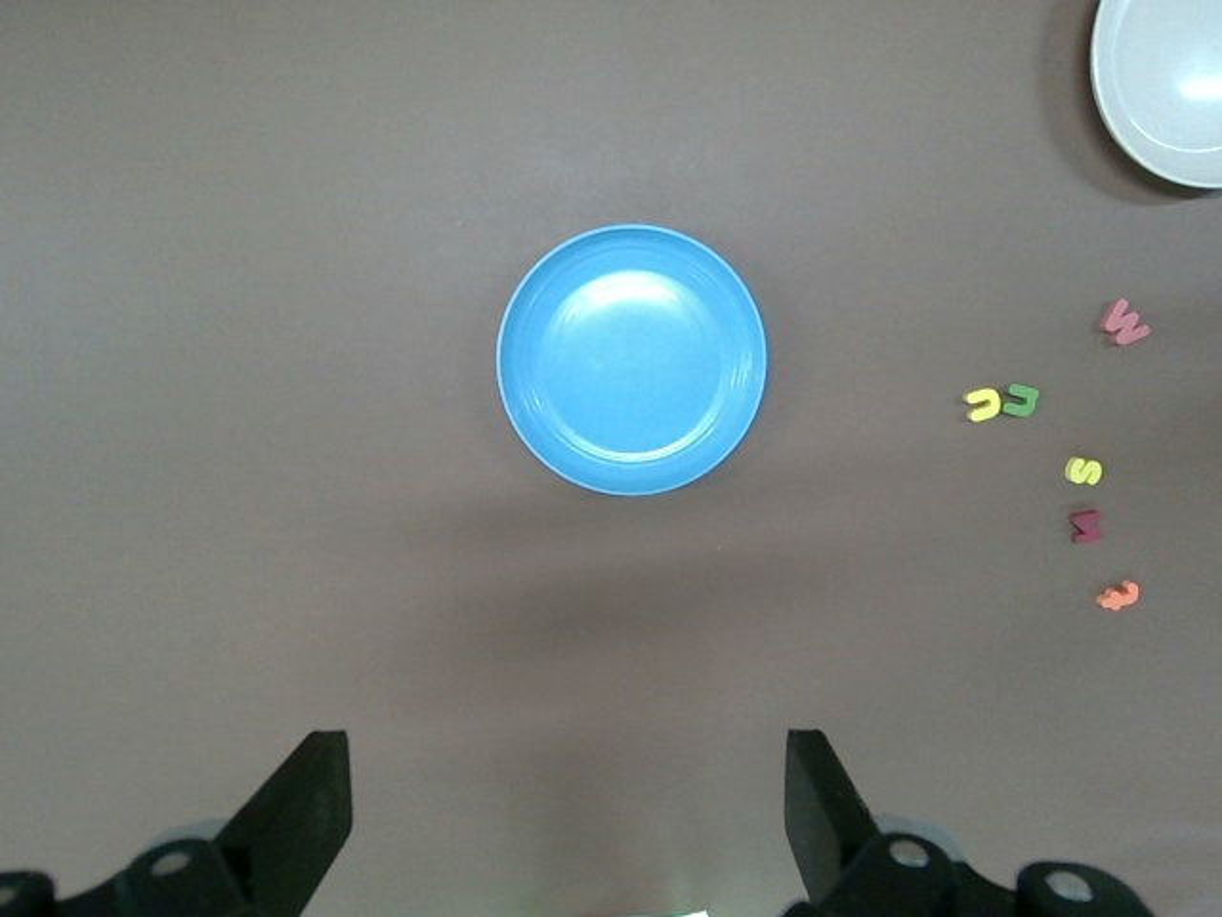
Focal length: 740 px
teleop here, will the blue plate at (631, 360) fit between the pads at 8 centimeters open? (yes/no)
no

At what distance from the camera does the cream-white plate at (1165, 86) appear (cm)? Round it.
about 52 centimeters

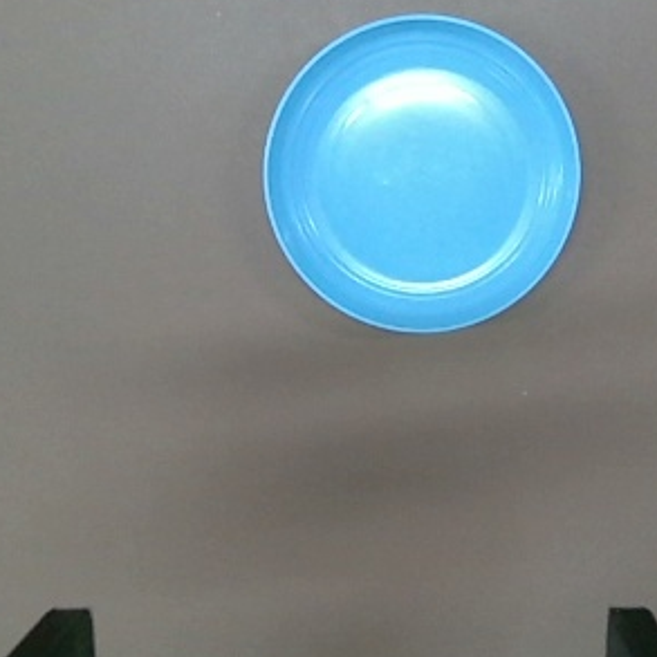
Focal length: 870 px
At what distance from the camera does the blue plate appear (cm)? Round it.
about 56 centimeters

